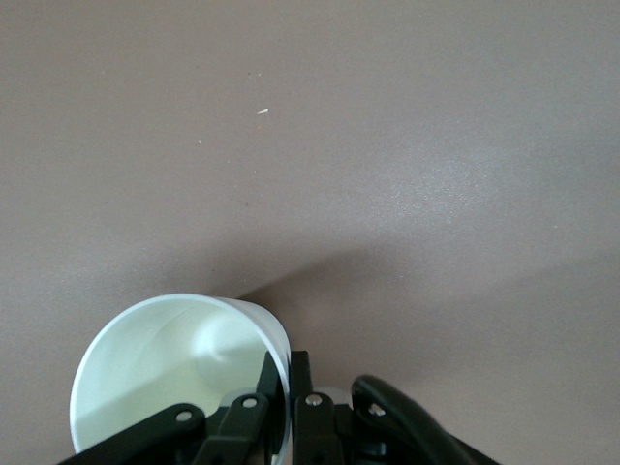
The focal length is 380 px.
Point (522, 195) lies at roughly 18.9 centimetres from the camera.
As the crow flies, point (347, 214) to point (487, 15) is 12.4 centimetres.
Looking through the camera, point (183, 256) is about 20.9 centimetres away.
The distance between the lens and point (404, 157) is 19.6 centimetres.
